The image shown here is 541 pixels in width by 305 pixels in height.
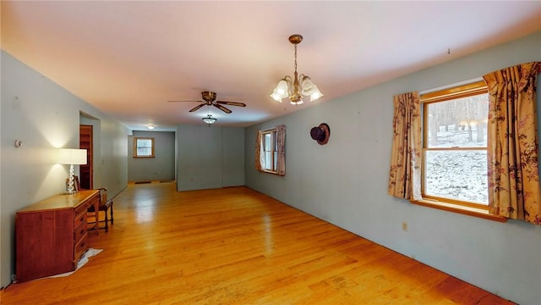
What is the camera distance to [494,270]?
2.03m

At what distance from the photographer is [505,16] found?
159 centimetres

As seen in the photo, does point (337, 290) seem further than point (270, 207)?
No

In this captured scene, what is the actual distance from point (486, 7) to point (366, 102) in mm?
1867

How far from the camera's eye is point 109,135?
5.61 m

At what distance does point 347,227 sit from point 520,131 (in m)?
2.49

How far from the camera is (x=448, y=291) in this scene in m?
2.11

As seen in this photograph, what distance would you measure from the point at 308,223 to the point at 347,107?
2280mm

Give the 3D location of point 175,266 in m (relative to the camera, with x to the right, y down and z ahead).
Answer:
(-1.14, 1.37, 2.53)

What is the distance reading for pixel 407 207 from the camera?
2785mm

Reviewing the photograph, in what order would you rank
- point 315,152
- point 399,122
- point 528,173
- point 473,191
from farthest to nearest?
point 315,152
point 399,122
point 473,191
point 528,173

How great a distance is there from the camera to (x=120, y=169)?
688 centimetres

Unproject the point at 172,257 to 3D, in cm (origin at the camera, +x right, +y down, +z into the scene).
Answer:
(-129, 136, 274)

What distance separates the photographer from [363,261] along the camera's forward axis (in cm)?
266

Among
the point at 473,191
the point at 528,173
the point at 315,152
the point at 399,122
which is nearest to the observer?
the point at 528,173

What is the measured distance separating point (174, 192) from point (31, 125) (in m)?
4.91

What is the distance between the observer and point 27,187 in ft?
7.84

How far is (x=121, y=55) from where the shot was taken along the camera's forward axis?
2186 millimetres

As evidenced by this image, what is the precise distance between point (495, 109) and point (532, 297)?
168 centimetres

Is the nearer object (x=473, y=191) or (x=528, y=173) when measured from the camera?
(x=528, y=173)

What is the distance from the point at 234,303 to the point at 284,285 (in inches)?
21.1

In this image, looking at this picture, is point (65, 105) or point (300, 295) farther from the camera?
point (65, 105)

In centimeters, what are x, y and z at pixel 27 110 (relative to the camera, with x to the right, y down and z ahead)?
(-277, -48, 240)
